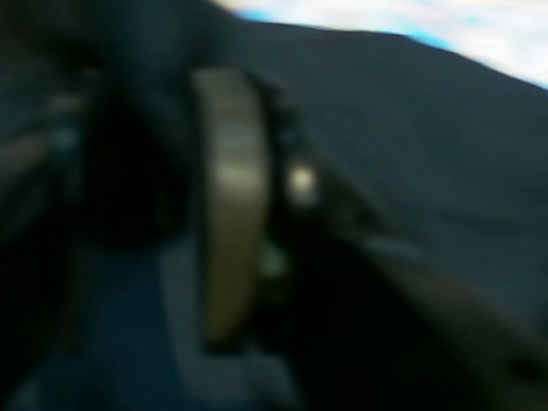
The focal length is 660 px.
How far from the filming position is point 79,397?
0.15 meters

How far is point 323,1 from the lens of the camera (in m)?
0.18

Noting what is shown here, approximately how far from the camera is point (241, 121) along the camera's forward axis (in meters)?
0.10

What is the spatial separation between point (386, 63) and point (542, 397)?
0.14m

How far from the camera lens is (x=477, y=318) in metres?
0.07

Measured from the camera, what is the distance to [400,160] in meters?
0.18

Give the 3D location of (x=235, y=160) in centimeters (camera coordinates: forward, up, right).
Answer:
(9.5, 0.7, -0.6)

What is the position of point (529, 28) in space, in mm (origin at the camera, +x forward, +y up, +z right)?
(211, 55, 77)

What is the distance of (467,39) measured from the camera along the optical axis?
0.657 ft

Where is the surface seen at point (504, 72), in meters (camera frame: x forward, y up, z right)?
(0.203, 0.040, 0.066)

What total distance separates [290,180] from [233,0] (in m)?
0.10

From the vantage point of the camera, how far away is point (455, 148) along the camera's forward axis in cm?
19.0

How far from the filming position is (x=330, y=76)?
180 mm

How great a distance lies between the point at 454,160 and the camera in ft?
0.62
